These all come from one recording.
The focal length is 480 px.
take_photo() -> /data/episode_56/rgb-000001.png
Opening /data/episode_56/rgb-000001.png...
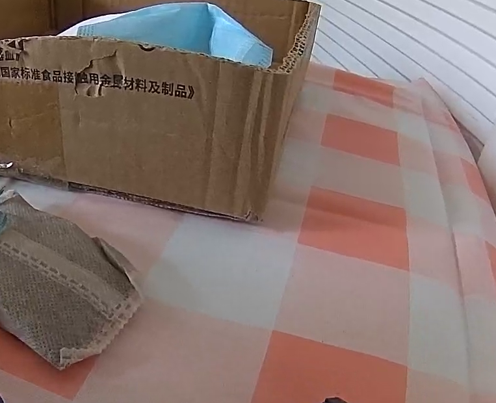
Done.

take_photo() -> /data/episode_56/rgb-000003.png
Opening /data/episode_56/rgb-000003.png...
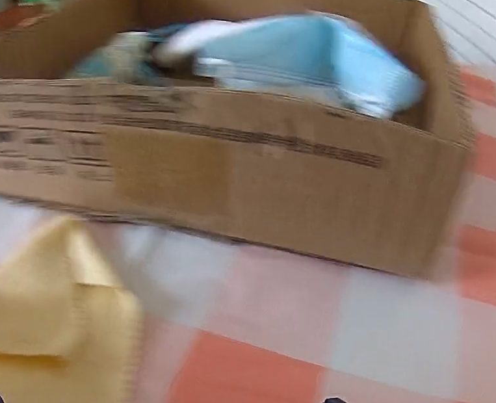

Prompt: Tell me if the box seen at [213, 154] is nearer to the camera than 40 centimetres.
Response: yes

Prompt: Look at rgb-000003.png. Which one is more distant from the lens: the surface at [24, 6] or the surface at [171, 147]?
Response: the surface at [24, 6]

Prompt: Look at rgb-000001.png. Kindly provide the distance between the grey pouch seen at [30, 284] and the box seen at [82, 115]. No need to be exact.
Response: 9 centimetres

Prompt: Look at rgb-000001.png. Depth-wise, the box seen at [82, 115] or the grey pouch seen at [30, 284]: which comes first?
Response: the grey pouch

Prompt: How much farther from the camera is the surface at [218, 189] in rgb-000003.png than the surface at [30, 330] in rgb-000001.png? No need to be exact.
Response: 6 centimetres

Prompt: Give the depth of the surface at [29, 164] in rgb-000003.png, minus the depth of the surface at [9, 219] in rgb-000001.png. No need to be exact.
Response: 5 centimetres

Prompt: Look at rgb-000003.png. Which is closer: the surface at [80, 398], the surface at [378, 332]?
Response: the surface at [80, 398]

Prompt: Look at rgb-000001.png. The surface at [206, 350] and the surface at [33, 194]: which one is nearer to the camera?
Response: the surface at [206, 350]

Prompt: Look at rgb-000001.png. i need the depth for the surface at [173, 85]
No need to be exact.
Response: 20 centimetres

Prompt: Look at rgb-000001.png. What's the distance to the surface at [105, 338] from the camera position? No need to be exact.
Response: 16 centimetres

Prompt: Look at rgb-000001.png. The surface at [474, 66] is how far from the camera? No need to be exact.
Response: 44 centimetres

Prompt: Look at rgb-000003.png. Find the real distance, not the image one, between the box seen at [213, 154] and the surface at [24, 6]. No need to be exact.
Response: 72 centimetres

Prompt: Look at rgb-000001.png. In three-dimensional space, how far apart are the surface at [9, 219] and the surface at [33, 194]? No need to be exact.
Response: 5 centimetres

